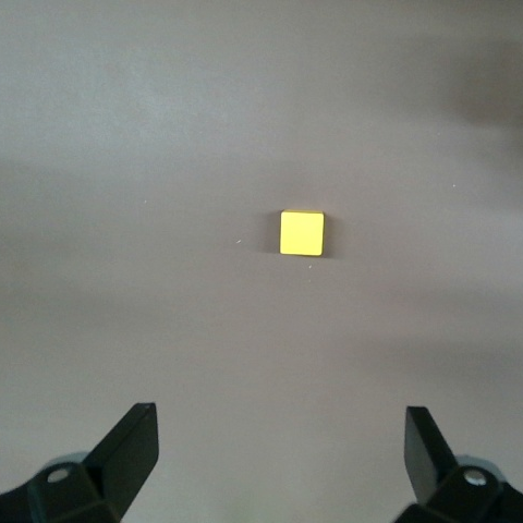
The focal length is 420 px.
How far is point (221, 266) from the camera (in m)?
0.564
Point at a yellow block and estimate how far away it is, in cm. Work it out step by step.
Position in the image: (302, 226)
Opposite edges: (300, 254), (303, 210)
Apparent size = sqrt((303 - 300)**2 + (254 - 210)**2) = 44 px
True size ~ 5.2 cm
Distance from the camera = focal length * true size / apparent size = 420 * 5.2 / 44 = 49.6 cm
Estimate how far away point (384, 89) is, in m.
0.517
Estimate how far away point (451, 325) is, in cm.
57.2
